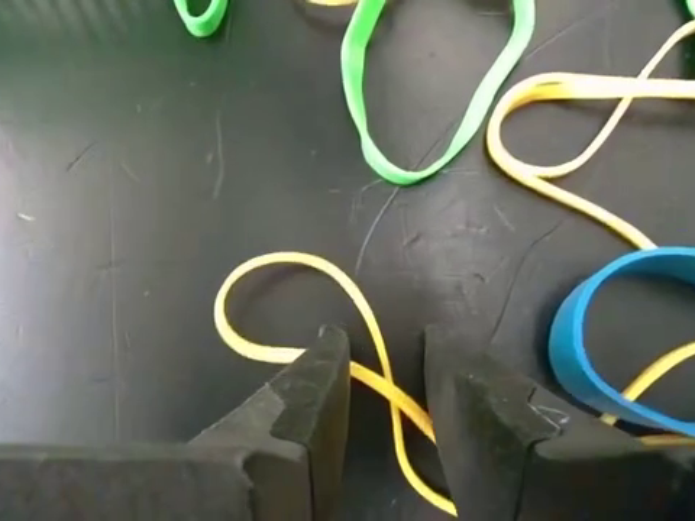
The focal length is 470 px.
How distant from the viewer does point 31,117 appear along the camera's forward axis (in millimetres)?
126

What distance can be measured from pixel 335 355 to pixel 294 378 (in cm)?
1.2

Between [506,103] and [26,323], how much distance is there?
13.2 centimetres

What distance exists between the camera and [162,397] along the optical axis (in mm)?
112

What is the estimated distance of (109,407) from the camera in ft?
0.369

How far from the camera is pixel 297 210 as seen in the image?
0.385 ft

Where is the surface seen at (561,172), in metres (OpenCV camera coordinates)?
(0.051, -0.021, 0.113)

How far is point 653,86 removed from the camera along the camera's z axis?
11.3 centimetres

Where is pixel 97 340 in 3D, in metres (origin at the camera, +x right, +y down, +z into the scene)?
(-0.062, 0.020, 0.115)

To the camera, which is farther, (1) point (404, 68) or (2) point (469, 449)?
(1) point (404, 68)

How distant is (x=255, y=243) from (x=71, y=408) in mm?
60

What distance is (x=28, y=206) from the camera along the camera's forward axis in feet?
0.400

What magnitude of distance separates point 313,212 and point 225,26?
2.27 inches

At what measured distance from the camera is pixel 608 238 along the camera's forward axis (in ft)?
0.366

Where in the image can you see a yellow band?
(290, 310)

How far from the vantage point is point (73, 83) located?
0.127m

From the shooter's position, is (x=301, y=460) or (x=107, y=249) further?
(x=107, y=249)
